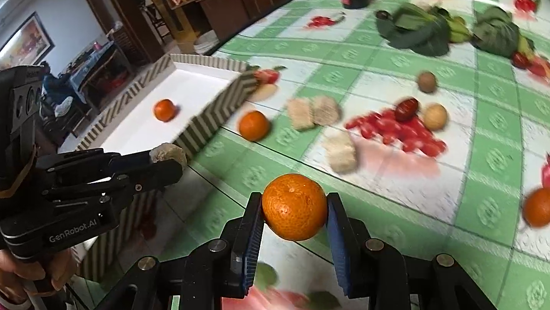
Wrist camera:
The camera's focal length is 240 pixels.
> Viewing this photo the right way up, on which side of the brown fruit at x=407, y=108 does the tangerine at x=293, y=200 appear: right or left?
left
> If the tangerine at x=293, y=200 should be pushed toward the brown fruit at x=407, y=108, do the fingers go on its right or left side in the camera image?
left
> If someone wrongly assumed the tangerine at x=293, y=200 and the brown fruit at x=407, y=108 were equally far from the camera, would they overestimate or underestimate how big the tangerine at x=293, y=200 is compared with the brown fruit at x=407, y=108?
overestimate
